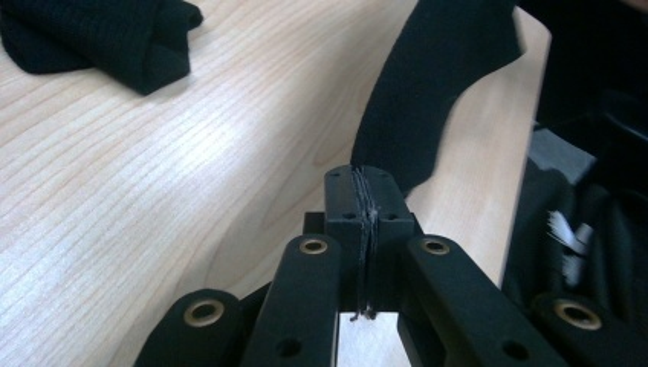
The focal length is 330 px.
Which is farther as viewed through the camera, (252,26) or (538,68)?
(538,68)

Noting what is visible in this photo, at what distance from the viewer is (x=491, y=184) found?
0.232m

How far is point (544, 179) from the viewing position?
27.0cm

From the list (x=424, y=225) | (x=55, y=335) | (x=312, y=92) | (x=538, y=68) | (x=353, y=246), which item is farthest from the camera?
(x=538, y=68)

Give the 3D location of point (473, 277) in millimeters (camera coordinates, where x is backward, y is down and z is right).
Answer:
(-63, 18, 28)

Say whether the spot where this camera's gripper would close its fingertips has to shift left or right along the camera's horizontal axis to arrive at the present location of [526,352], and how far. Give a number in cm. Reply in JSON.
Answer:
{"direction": "right", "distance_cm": 1.9}

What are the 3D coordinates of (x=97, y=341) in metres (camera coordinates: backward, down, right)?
(-0.115, 0.055, -0.079)

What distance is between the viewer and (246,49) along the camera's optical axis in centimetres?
21.7

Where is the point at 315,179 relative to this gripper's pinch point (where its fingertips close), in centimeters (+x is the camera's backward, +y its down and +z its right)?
(-6.9, -1.0, -1.4)

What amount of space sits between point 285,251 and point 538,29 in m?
0.508

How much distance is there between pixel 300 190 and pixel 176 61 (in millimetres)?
96

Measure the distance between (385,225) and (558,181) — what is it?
264 millimetres

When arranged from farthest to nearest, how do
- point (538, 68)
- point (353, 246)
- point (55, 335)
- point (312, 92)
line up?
point (538, 68), point (312, 92), point (55, 335), point (353, 246)

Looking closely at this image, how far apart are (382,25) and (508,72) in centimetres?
14.2

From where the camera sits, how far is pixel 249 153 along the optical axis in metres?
0.176

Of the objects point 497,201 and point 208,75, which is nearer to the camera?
point 208,75

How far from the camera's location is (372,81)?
0.245 metres

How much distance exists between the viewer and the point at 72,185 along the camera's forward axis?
13.8 cm

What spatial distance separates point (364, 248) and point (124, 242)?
10.5 centimetres

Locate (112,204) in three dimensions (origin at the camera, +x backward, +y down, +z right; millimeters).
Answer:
(-140, 9, -90)

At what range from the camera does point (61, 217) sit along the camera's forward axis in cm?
13.1

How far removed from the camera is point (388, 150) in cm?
15.8

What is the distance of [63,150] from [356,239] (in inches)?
5.50

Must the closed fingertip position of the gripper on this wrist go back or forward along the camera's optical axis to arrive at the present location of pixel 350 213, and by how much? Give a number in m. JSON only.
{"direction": "back", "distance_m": 0.029}

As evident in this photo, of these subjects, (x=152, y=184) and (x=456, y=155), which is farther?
(x=456, y=155)

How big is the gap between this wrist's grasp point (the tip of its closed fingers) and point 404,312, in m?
0.043

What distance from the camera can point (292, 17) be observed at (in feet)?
0.829
